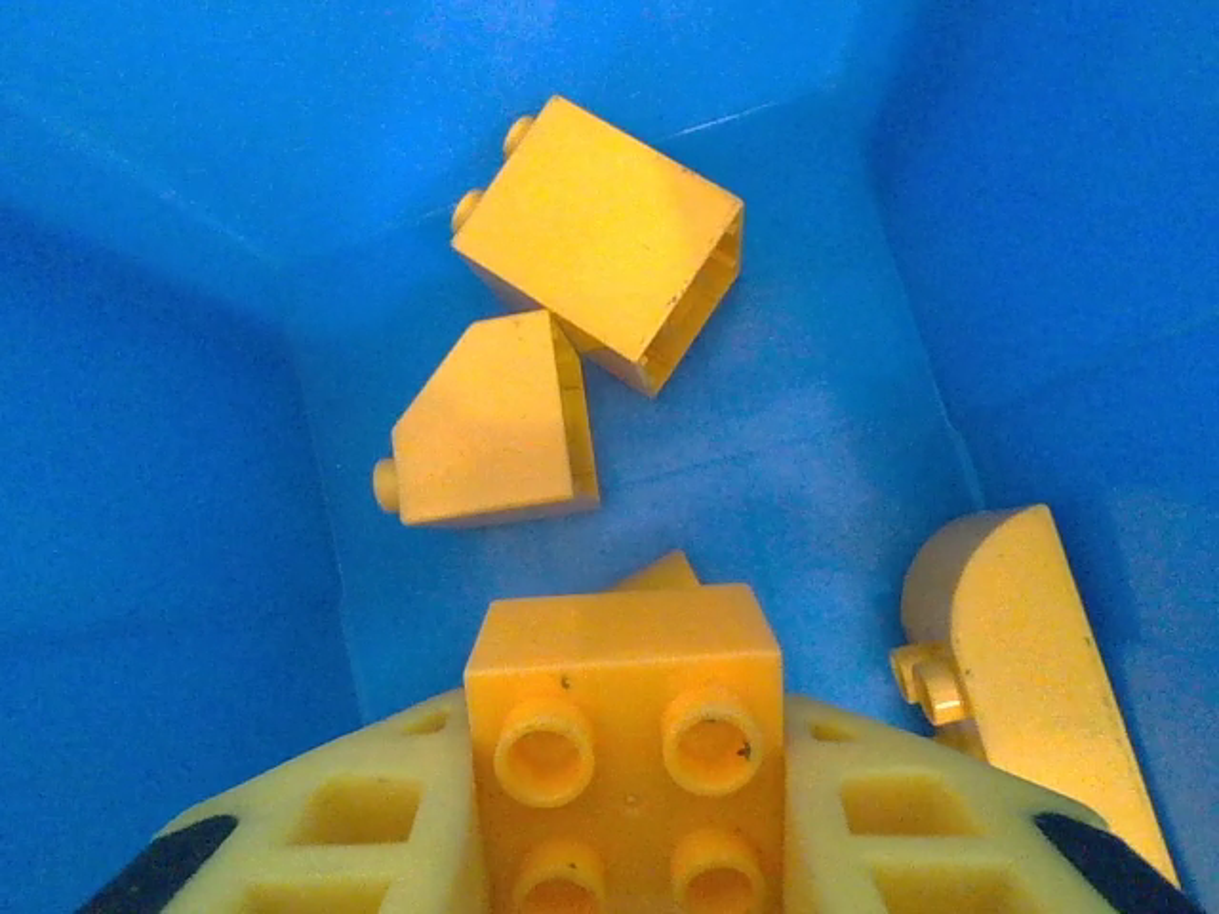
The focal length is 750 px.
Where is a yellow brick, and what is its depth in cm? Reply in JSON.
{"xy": [625, 743], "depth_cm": 7.5}
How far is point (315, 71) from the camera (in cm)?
11.4
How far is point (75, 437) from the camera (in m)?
0.100
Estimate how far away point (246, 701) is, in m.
0.120
